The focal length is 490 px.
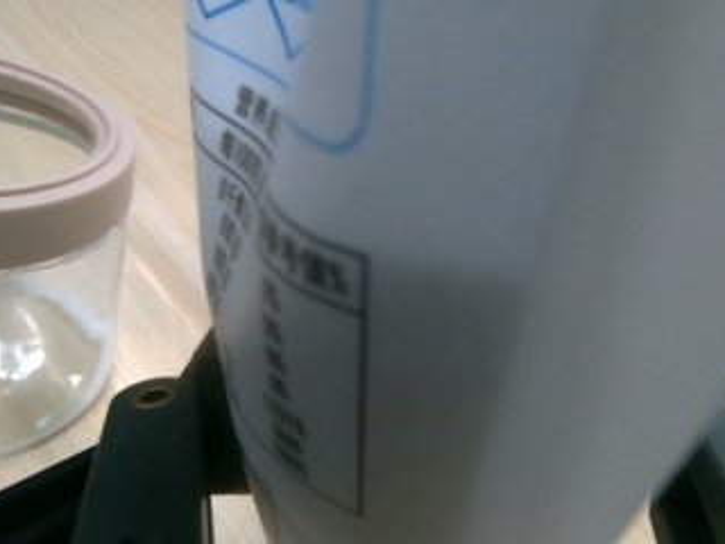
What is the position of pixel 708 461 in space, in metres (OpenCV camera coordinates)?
(0.044, 0.024, 0.062)

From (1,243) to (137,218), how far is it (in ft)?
0.55

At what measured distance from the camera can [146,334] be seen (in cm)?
20.5

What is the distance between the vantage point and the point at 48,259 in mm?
108

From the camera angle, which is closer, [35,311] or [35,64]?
[35,311]

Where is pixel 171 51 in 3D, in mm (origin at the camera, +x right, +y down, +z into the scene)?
(-177, -205, 453)

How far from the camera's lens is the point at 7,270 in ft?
0.34

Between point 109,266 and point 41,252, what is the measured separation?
11.4cm

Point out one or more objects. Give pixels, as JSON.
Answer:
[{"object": "carton", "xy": [517, 248]}]

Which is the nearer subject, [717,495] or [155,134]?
[717,495]

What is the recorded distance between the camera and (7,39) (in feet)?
1.17

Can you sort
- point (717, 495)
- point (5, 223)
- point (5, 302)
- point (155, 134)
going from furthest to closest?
point (155, 134) → point (5, 302) → point (5, 223) → point (717, 495)

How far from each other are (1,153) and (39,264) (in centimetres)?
20.6

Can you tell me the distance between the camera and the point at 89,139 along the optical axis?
0.446 ft

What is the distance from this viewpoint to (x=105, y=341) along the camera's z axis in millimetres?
187

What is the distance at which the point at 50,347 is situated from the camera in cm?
17.7

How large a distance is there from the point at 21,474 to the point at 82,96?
4.56 inches

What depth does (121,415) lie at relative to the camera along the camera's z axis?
0.07 m
